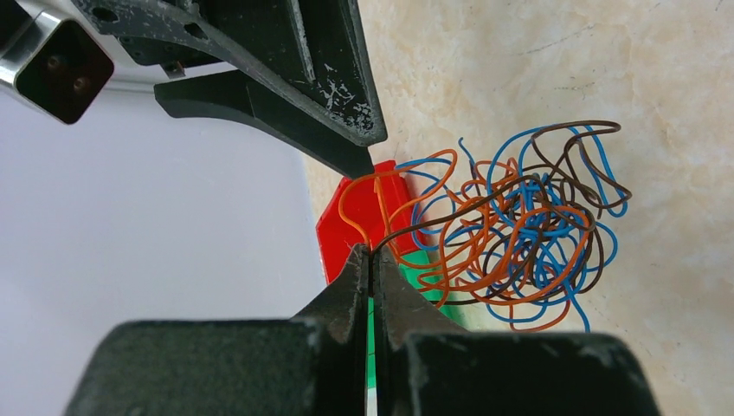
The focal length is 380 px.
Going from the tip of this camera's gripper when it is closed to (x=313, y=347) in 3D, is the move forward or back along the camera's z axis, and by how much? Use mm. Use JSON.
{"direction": "back", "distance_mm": 115}

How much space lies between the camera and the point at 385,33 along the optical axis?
514 millimetres

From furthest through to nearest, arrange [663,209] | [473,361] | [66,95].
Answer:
1. [663,209]
2. [66,95]
3. [473,361]

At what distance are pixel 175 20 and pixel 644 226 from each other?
0.917 ft

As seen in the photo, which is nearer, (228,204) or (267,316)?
(267,316)

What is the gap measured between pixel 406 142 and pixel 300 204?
452 millimetres

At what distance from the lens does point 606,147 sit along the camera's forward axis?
10.12 inches

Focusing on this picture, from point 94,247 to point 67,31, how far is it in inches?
25.17

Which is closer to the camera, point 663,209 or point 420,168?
point 663,209

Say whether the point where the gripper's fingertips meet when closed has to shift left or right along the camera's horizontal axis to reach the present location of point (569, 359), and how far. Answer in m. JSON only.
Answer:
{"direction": "right", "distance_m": 0.017}

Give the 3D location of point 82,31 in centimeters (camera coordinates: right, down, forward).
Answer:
(-13.6, -8.3, 17.3)

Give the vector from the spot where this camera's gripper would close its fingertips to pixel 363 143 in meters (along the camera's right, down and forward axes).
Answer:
(-0.004, -0.045, 0.001)

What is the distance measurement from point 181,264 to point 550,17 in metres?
0.71

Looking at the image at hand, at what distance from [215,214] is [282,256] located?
16.4cm

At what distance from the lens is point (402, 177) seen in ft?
1.61

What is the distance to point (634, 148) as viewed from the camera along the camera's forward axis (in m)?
0.24

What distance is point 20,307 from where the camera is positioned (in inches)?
23.33

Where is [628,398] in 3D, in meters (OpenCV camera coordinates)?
(0.021, 0.015, 0.030)

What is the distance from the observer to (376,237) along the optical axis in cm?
56.9

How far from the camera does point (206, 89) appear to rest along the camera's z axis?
7.62 inches

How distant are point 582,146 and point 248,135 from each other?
79.2 centimetres

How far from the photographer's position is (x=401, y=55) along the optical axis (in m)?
0.48

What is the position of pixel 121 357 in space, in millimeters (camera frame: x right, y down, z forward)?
(-22, 13, 32)

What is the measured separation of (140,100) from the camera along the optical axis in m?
0.83

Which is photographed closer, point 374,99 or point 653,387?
point 374,99

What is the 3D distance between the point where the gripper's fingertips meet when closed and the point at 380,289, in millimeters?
51

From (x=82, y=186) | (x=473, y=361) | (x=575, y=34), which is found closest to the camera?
(x=473, y=361)
